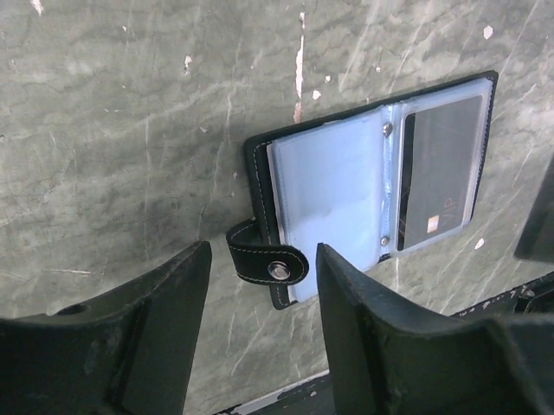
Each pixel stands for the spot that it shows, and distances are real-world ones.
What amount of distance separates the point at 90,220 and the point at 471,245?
0.266 meters

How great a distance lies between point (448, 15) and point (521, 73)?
0.261ft

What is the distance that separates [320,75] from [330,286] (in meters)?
0.094

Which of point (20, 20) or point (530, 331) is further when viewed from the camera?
point (20, 20)

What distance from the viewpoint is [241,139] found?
0.148 m

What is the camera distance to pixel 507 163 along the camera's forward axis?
243 millimetres

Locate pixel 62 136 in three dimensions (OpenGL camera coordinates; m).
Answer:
(-0.076, 0.026, -0.119)

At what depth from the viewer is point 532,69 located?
0.698 ft

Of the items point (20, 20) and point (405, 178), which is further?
point (405, 178)

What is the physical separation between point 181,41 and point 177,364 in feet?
0.367

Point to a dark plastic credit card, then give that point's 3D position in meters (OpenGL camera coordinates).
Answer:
[437,173], at (0.093, 0.021, -0.194)

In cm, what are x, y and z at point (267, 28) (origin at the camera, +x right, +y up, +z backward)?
(-0.3, 7.2, -13.4)

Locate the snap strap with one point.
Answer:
[267,264]

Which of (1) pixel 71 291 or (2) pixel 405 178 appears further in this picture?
(2) pixel 405 178

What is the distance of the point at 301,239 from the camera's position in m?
0.173

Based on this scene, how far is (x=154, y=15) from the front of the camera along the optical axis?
0.116m

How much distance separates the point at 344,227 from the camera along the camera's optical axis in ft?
0.603

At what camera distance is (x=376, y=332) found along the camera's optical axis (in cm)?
6.9

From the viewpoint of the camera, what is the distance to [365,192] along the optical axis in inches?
7.08
